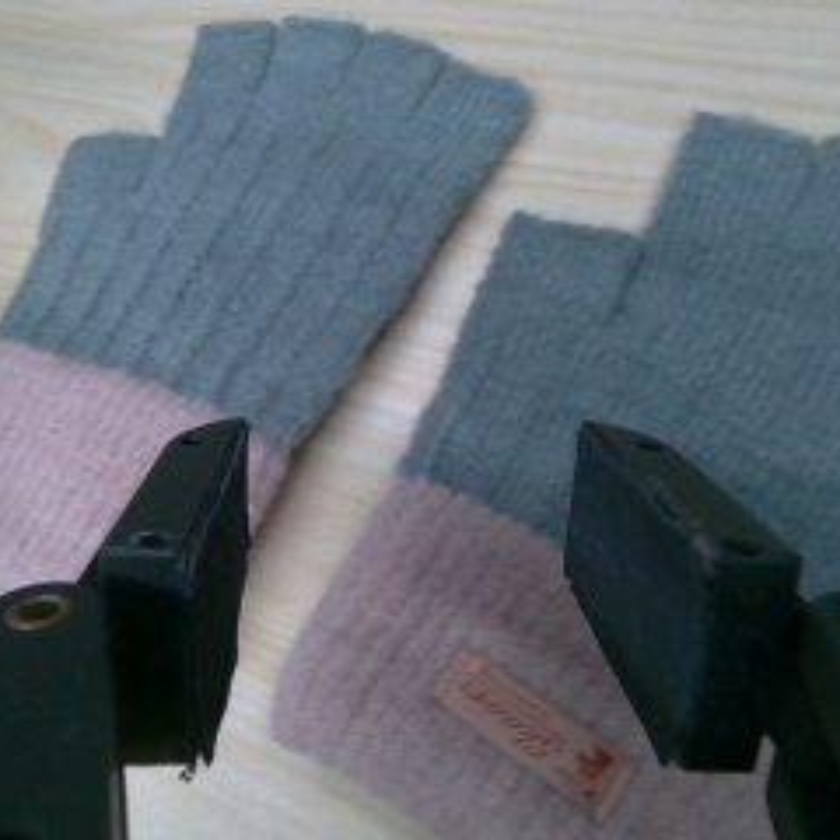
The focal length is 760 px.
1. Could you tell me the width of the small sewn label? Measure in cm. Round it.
Roughly 1 centimetre.
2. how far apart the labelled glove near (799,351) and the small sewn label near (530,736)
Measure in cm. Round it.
Roughly 8 centimetres.
